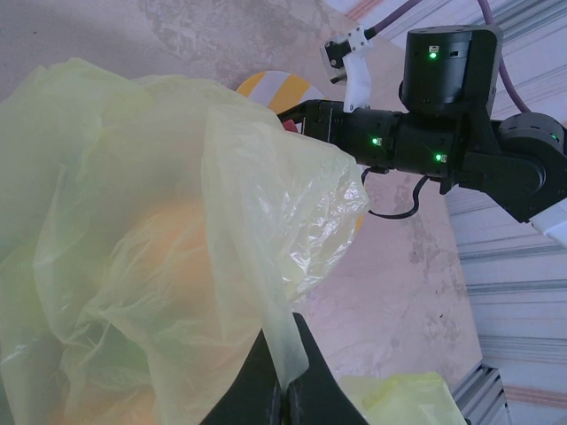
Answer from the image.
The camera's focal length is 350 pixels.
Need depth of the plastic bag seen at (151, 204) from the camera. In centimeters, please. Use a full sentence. The picture puts the plastic bag seen at (151, 204) at a depth of 25.8cm.
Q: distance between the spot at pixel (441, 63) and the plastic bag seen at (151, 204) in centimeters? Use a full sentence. The distance of the spot at pixel (441, 63) from the plastic bag seen at (151, 204) is about 24.4cm.
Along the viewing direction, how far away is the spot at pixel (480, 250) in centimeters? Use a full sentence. From the lens, the spot at pixel (480, 250) is about 77.1cm away.
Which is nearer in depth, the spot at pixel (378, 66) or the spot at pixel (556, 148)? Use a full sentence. Comparing the spot at pixel (378, 66) and the spot at pixel (556, 148), the smaller distance from the camera belongs to the spot at pixel (556, 148).
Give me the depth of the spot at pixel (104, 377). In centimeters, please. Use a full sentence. In camera coordinates, the spot at pixel (104, 377) has a depth of 21.7cm.
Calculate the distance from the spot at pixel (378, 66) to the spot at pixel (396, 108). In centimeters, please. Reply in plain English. Straight-line distance, the spot at pixel (378, 66) to the spot at pixel (396, 108): 9.0cm.
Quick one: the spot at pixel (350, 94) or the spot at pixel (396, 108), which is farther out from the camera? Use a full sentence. Of the spot at pixel (396, 108) and the spot at pixel (350, 94), the more distant from the viewpoint is the spot at pixel (396, 108).
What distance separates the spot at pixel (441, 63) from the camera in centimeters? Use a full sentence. The distance between the lens and the spot at pixel (441, 63) is 26.0cm.
